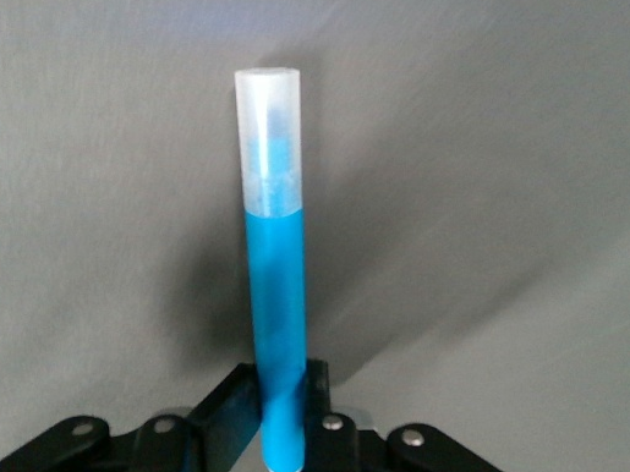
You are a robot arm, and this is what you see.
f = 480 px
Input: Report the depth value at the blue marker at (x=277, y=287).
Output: 0.124 m
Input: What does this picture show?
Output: It shows a capped blue marker between the black fingers of a gripper, against a plain grey surface.
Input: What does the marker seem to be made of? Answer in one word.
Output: Plastic
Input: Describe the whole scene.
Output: A blue marker with a translucent, whitish cap is between two black gripper fingers at the bottom of the view. The background is a plain grey surface with soft, dark shadows across it. Nothing else is in view.
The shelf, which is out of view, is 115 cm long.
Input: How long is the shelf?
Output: The shelf is 115 cm long.
